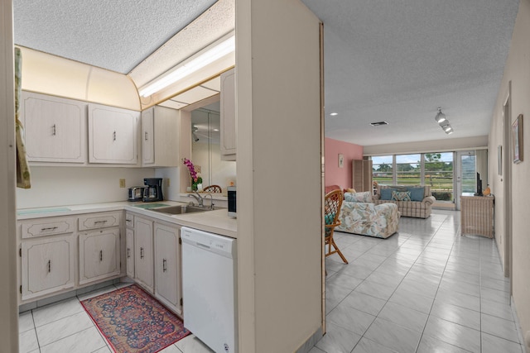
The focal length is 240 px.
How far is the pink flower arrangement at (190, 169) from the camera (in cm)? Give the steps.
Opposite edges: (184, 157), (197, 181)
Actual size: about 31.9 cm
Size in the image = sqrt((197 - 184)^2 + (181 - 157)^2) = 27 px
Depth = focal length * actual size / size in the image = 240 * 31.9 / 27 = 283.6 cm
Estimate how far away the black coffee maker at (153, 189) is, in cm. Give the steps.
Opposite edges: (153, 177), (153, 201)
Actual size: about 32.4 cm
Size in the image = 201 - 177 = 24 px
Depth = focal length * actual size / size in the image = 240 * 32.4 / 24 = 324.0 cm
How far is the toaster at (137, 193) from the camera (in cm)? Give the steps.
Opposite edges: (128, 192), (145, 192)
Actual size: about 22.0 cm
Size in the image = 145 - 128 = 17 px
Depth = focal length * actual size / size in the image = 240 * 22.0 / 17 = 310.6 cm
